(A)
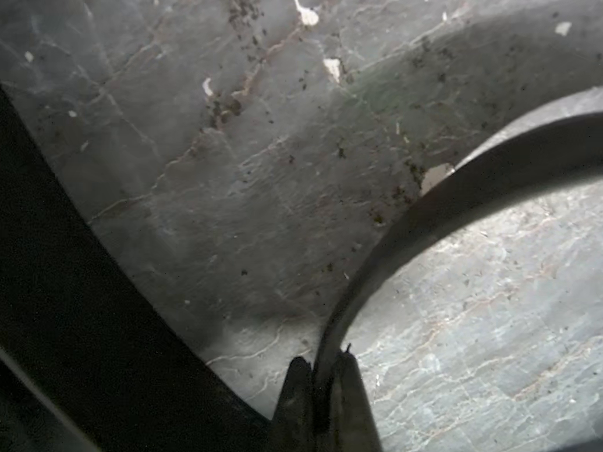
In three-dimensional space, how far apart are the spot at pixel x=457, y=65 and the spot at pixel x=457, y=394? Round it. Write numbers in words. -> Nine centimetres.
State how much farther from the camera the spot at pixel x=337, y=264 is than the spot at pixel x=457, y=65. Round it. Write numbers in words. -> Two centimetres.
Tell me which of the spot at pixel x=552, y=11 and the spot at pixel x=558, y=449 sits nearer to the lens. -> The spot at pixel x=552, y=11.
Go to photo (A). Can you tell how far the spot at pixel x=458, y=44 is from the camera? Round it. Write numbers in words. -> Nine centimetres.
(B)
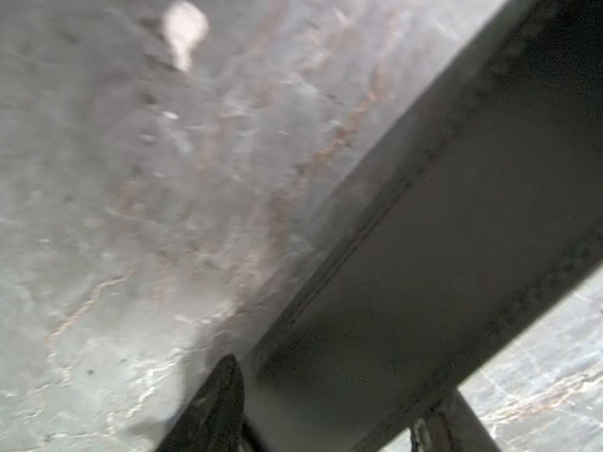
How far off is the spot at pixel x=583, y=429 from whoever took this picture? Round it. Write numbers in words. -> Twelve centimetres.
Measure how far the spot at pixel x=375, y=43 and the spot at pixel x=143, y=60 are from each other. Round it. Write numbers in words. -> Five centimetres.
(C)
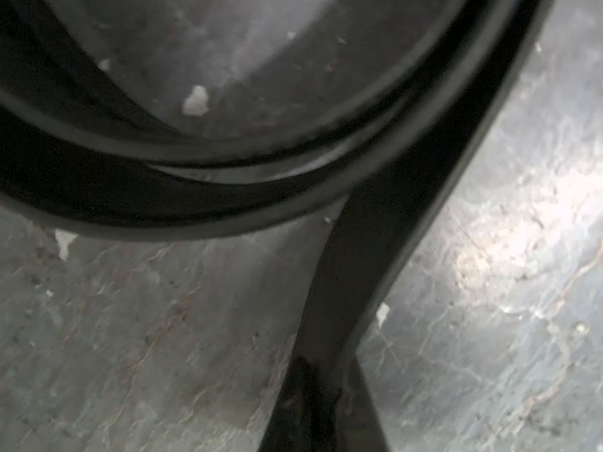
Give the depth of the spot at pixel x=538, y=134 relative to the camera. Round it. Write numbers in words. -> Nine centimetres.
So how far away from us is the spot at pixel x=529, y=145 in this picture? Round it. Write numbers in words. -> Nine centimetres.
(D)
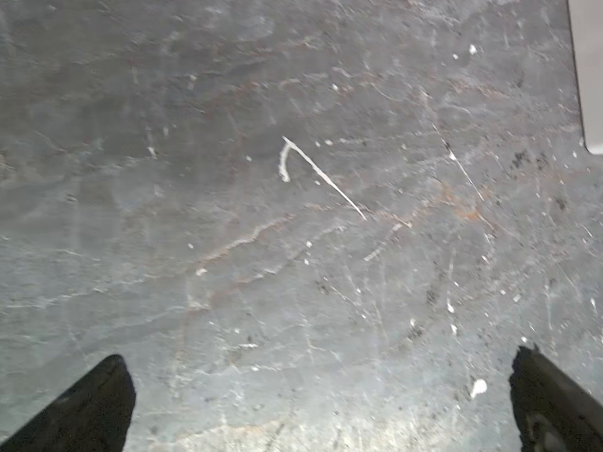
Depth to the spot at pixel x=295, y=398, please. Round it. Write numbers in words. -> Twenty-four centimetres.
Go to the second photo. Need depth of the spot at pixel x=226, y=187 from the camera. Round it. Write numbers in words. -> Ten centimetres.
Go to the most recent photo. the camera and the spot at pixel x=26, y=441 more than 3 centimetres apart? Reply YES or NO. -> YES.
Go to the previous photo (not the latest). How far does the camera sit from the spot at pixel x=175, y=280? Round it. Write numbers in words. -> Eleven centimetres.
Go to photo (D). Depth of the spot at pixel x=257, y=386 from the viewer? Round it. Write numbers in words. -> Twenty-three centimetres.
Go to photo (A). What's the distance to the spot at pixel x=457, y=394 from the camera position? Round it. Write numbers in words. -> Twelve centimetres.
